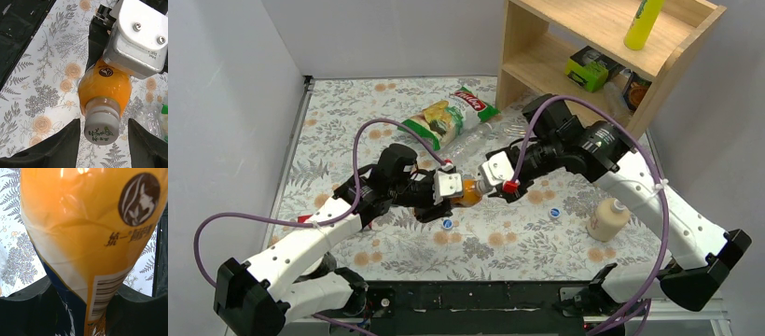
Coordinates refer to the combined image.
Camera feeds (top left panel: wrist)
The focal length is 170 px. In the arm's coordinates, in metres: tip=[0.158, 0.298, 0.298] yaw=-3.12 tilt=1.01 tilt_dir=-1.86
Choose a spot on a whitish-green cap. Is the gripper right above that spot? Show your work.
Whitish-green cap: at (101, 128)
Where the gripper would land: (103, 122)
Offset right in the picture ≈ -0.005 m
Offset up in the picture ≈ -0.004 m
Picture right, in the arm's axes = (cos(yaw), sin(yaw)) = (cos(-3.12), sin(-3.12)) = (-1.000, -0.022)
Picture up, in the arm's axes = (-sin(yaw), cos(yaw)) = (0.022, -1.000)
Move = offset right × picture right + offset up × picture up = -0.005 × (-1.000, -0.022) + (-0.004) × (0.022, -1.000) = (0.005, 0.004) m
Target = tip + move = (0.158, 0.298) + (0.005, 0.004) = (0.163, 0.302) m
Length of the move = √(0.005² + 0.004²) = 0.006 m
Lined up (within 0.02 m)? 0.006 < 0.02, so yes
